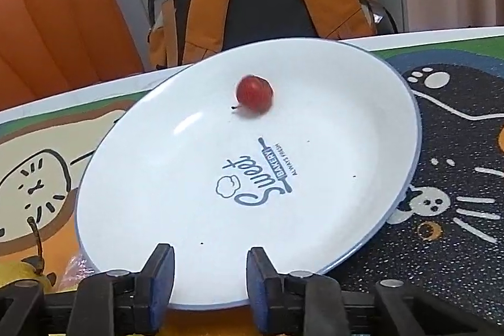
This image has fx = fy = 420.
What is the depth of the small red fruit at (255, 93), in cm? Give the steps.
Actual size ≈ 2.6 cm
Edge pixels: (237, 86), (272, 101)
Apparent size = √((272 − 237)² + (101 − 86)²) = 38 px
Distance = focal length × actual size ÷ apparent size = 420 × 2.6 ÷ 38 = 28.7 cm
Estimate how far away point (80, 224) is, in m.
0.241
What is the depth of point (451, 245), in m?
0.182
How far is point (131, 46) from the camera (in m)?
0.971
